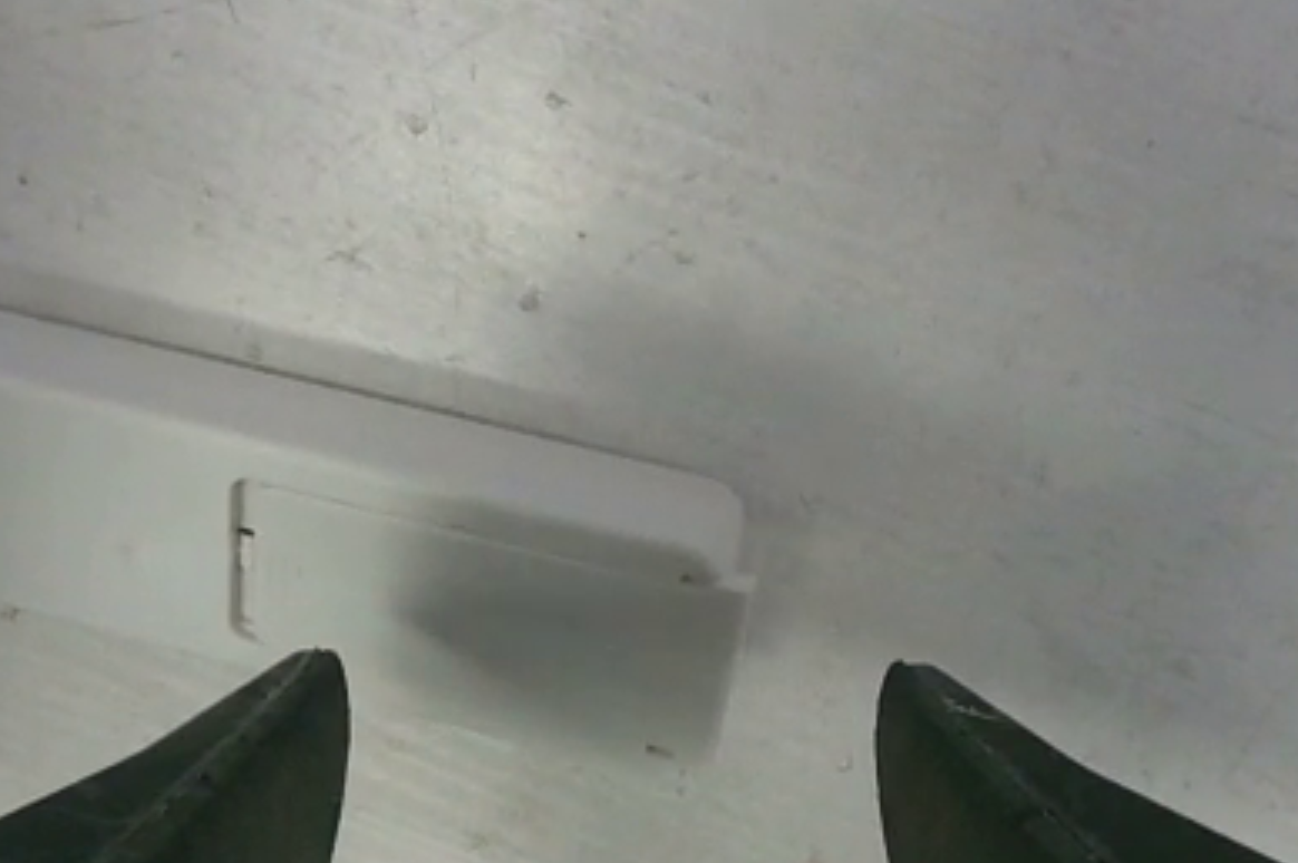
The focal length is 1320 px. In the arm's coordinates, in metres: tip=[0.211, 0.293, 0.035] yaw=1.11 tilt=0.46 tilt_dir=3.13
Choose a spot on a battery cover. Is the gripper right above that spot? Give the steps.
Battery cover: at (490, 600)
Where the gripper would land: (625, 639)
Error right in the image ≈ -0.016 m
Error up in the image ≈ 0.003 m
Image right, in the arm's axes = (cos(yaw), sin(yaw)) = (cos(1.11), sin(1.11)) = (0.445, 0.896)
Image up, in the arm's axes = (-sin(yaw), cos(yaw)) = (-0.896, 0.445)
Move = error right × image right + error up × image up = -0.016 × (0.445, 0.896) + 0.003 × (-0.896, 0.445) = (-0.010, -0.013) m
Goal = tip + move = (0.211, 0.293) + (-0.010, -0.013) = (0.201, 0.280) m
Length of the move = √((-0.010)² + (-0.013)²) = 0.016 m
Lined up (within 0.02 m)? 0.016 < 0.02, so yes
